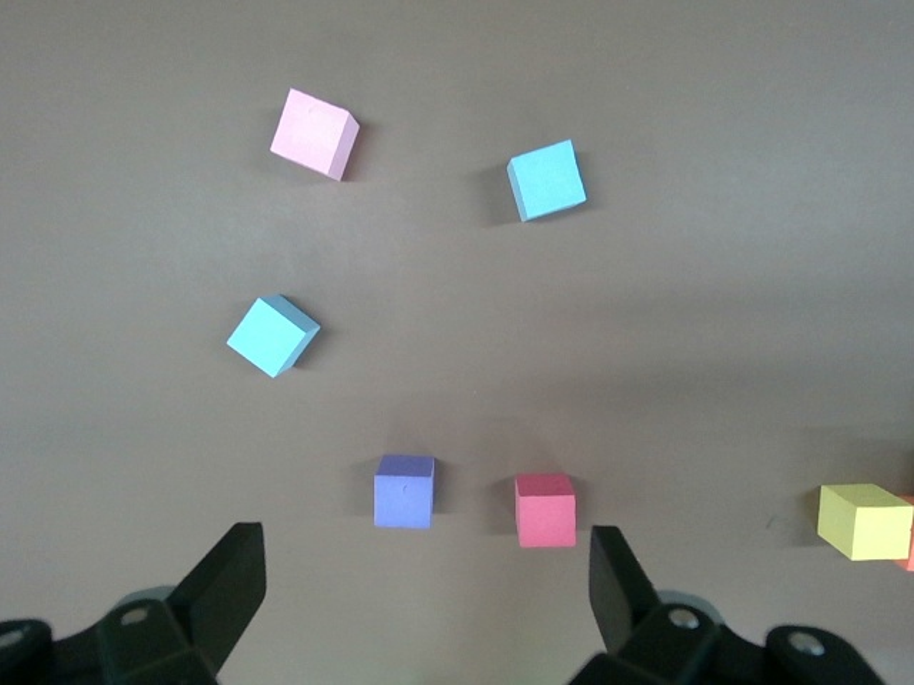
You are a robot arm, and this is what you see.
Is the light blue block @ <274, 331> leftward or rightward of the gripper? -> The answer is left.
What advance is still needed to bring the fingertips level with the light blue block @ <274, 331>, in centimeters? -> It's 40.4 cm.
